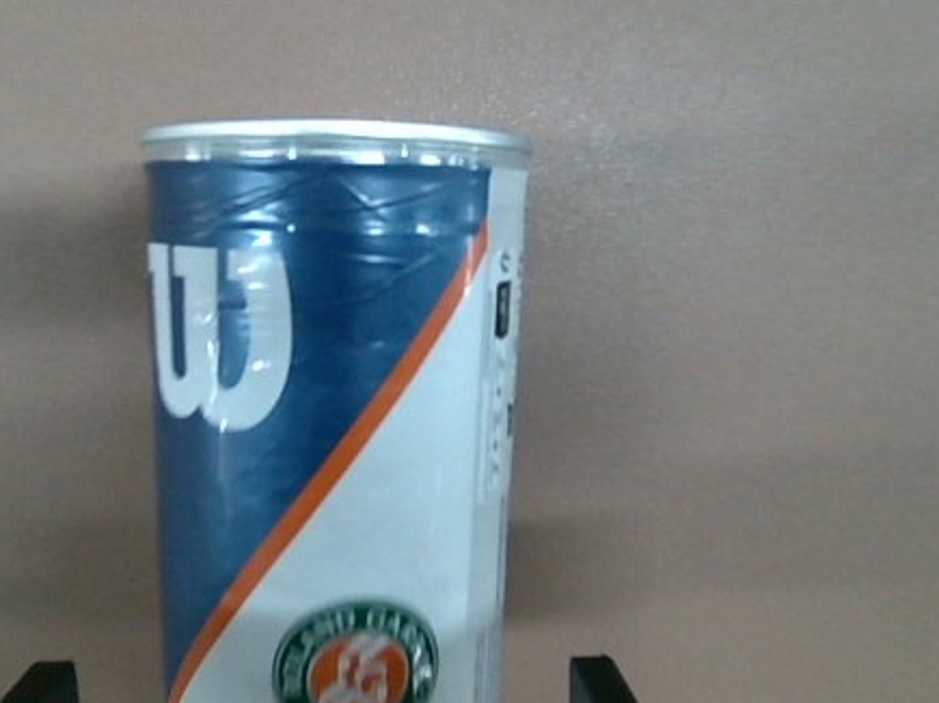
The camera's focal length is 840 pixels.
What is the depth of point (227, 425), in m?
0.130
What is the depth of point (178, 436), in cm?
13.6
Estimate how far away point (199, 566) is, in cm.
13.7
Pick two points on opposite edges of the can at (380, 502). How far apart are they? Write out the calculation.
True size ≈ 6.1 cm
Edge pixels: (158, 502), (506, 502)
Size in pixels = 506 - 158 = 348 px
